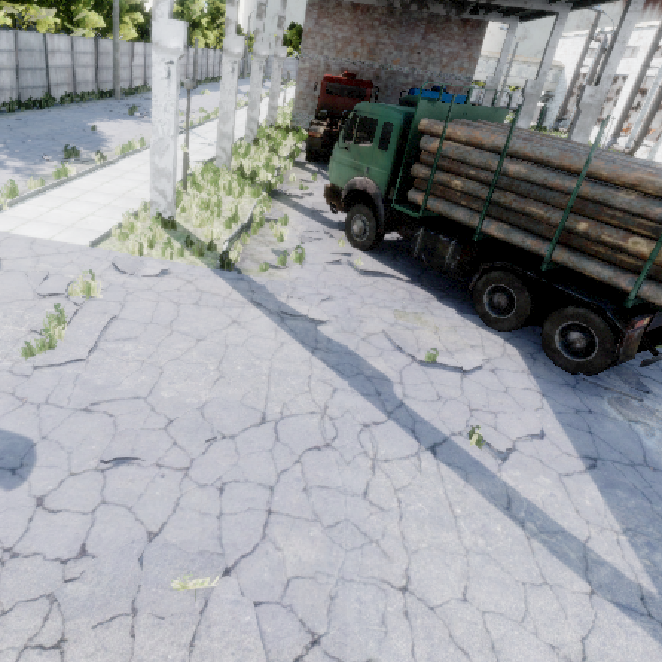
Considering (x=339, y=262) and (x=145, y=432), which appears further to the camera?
(x=339, y=262)

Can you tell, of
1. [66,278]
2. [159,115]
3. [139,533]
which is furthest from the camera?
[159,115]

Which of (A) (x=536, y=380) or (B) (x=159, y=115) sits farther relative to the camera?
(B) (x=159, y=115)

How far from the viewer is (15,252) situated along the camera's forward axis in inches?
369

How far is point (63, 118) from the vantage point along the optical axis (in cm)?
2251

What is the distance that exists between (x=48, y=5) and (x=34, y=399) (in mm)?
35326

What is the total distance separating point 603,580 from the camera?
18.7ft

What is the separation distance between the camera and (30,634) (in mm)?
3910

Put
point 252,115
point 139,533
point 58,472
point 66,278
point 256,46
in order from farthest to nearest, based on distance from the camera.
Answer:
point 252,115, point 256,46, point 66,278, point 58,472, point 139,533

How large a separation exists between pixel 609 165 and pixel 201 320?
7202 millimetres

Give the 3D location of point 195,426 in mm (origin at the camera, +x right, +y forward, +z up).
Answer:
(-1804, 6206, -1229)

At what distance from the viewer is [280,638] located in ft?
14.4

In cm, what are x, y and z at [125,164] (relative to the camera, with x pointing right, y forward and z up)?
(-780, 1676, 632)

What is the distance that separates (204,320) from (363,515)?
4.51 meters

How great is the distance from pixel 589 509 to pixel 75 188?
14608mm

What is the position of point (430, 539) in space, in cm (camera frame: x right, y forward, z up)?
(105, 562, -226)

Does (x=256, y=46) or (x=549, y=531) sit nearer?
(x=549, y=531)

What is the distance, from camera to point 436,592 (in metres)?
5.11

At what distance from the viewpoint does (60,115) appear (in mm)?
23071

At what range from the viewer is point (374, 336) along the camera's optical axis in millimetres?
9182

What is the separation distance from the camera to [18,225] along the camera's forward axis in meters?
10.5

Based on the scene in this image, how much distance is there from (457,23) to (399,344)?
26.5m

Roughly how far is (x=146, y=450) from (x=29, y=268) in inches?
223
